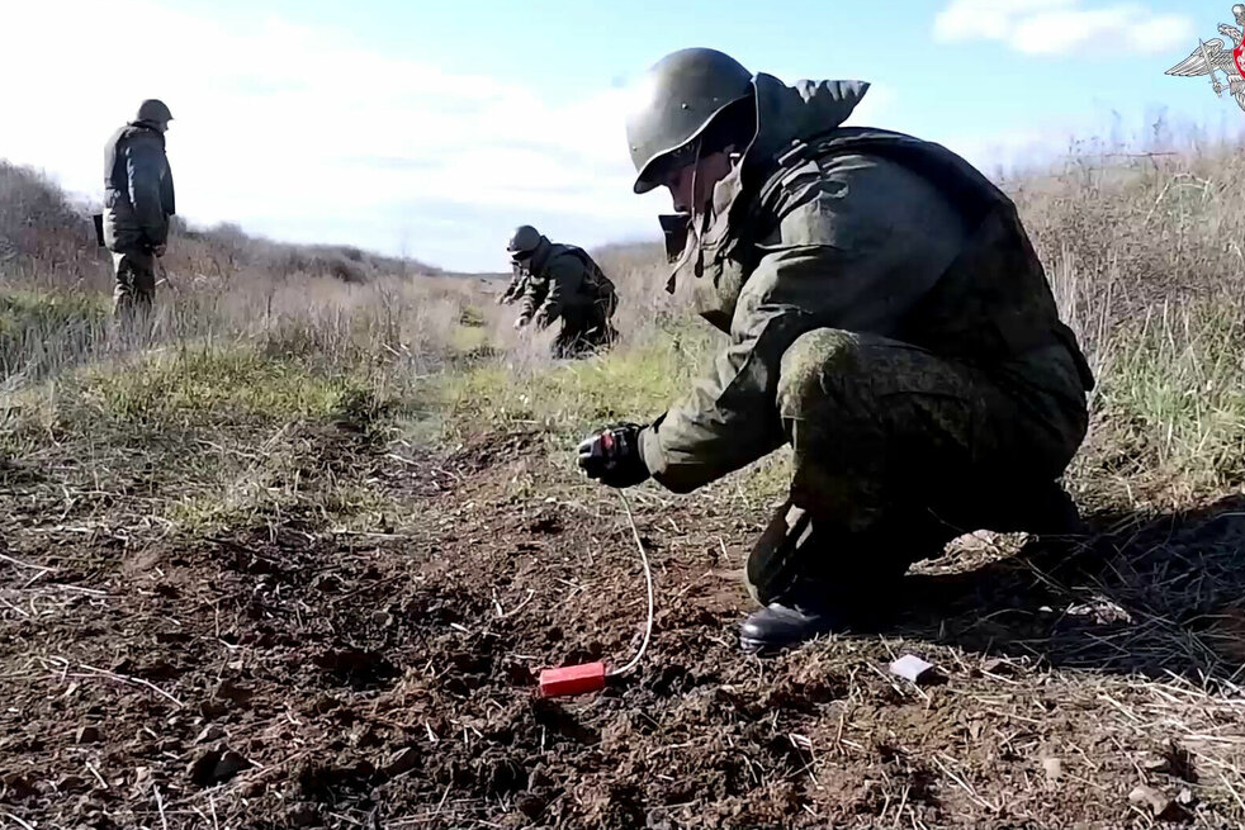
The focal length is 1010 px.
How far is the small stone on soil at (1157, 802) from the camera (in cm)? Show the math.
Edge pixels: (1130, 791), (1185, 817)
Real size ≈ 9.8 cm
Apparent size = √((1185 - 1130)² + (817 - 791)²) = 61 px
Depth = focal length × real size / apparent size = 1010 × 9.8 / 61 = 162.3 cm
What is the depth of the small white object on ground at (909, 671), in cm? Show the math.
Edge pixels: (892, 660), (930, 676)
Real size ≈ 8.6 cm
Apparent size = √((930 - 892)² + (676 - 660)²) = 41 px
Depth = focal length × real size / apparent size = 1010 × 8.6 / 41 = 211.9 cm
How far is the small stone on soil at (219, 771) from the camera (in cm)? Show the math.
Edge pixels: (188, 777), (246, 758)
Real size ≈ 11.4 cm
Apparent size = √((246 - 188)² + (777 - 758)²) = 61 px
Depth = focal length × real size / apparent size = 1010 × 11.4 / 61 = 188.8 cm
